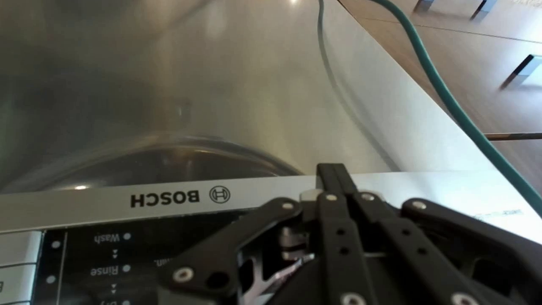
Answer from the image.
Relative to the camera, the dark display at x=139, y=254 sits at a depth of 14.1 centimetres.
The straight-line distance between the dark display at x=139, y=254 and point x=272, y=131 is 13.8 centimetres.
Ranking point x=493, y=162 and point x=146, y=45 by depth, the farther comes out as point x=146, y=45.
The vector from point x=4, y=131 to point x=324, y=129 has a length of 21.9 centimetres.
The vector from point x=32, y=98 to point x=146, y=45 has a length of 10.7 centimetres.
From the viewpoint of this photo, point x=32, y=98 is 20.3 centimetres away.
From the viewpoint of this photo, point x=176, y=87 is 25.2 centimetres away.
